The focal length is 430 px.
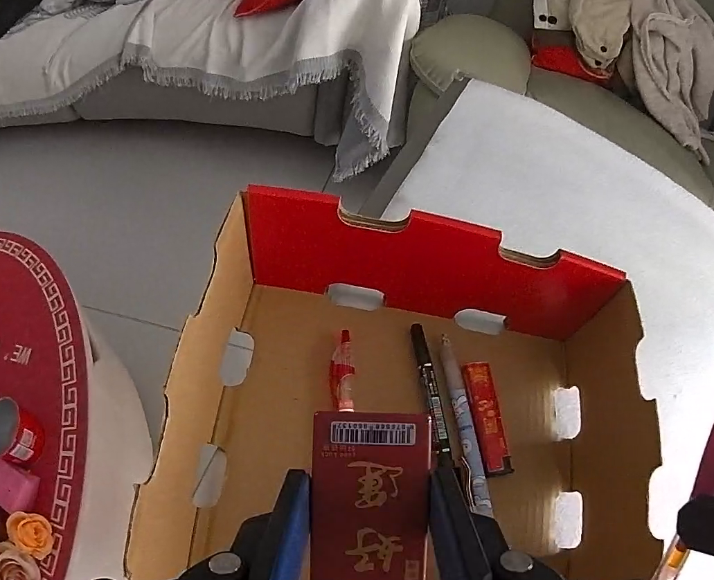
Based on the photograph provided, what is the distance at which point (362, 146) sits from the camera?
896mm

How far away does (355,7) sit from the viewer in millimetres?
700

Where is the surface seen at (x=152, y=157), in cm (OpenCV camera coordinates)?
(-58.4, -40.9, 110.2)

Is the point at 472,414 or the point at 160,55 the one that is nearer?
the point at 472,414

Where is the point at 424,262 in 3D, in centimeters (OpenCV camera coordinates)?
(4.1, -1.7, 25.7)

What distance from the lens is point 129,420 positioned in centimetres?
57.6

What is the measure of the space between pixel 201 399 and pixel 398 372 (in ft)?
0.415

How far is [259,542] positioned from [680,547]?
0.133 metres

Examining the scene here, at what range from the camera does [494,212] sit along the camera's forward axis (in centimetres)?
37.7

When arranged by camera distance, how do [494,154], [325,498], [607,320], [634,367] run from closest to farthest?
[325,498], [634,367], [607,320], [494,154]

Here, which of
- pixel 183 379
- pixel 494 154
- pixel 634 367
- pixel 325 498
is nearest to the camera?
pixel 325 498

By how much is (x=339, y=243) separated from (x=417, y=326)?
0.079 m

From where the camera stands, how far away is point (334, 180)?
40.08 inches

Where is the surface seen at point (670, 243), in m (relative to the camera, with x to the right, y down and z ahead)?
(0.370, -0.075, 0.410)

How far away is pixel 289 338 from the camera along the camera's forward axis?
276 mm

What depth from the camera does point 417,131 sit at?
44.1 centimetres

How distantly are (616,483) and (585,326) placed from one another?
0.119 meters

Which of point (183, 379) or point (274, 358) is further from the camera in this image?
point (274, 358)

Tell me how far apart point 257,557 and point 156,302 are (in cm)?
89.8

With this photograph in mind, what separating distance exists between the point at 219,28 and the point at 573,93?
0.791 metres

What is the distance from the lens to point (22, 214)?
978 mm

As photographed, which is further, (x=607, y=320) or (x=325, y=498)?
(x=607, y=320)

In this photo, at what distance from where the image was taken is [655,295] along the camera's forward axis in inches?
13.99
